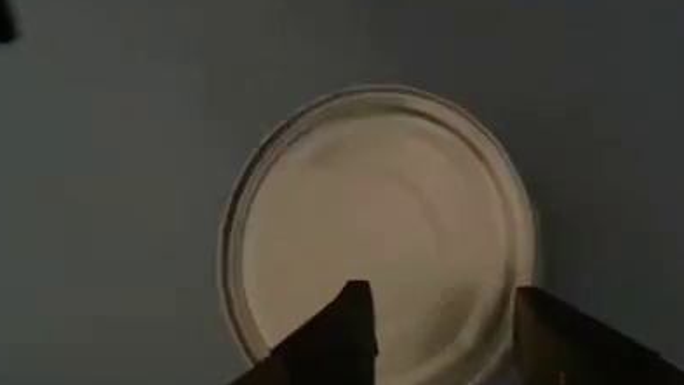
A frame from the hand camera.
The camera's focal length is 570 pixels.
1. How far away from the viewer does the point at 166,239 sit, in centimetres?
roughly 21.6 centimetres
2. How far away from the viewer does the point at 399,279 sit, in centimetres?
roughly 13.1 centimetres
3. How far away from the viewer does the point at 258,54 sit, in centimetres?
roughly 21.1 centimetres
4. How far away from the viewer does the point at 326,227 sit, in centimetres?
roughly 13.9 centimetres
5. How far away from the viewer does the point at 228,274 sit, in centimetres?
roughly 14.6 centimetres
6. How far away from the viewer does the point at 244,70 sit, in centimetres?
roughly 21.3 centimetres
